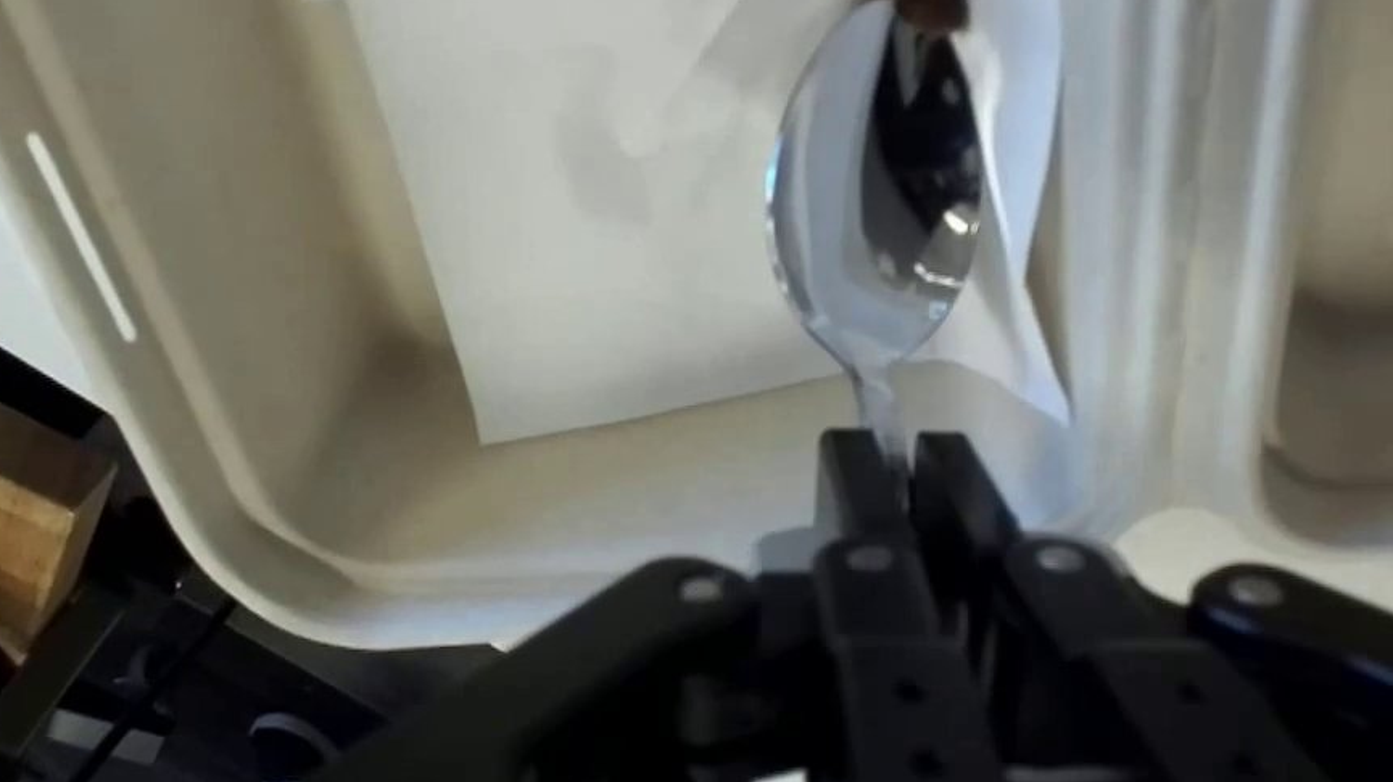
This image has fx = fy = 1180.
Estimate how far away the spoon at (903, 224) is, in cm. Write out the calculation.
Actual span ≈ 3.2 cm
Endpoints: (770, 195), (977, 241)
Apparent span = √((977 - 770)² + (241 - 195)²) = 212 px
Depth = focal length · actual span / apparent span = 1180 · 3.2 / 212 = 17.8 cm
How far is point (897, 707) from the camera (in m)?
0.095
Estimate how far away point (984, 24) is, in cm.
17.6
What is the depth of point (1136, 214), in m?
0.175
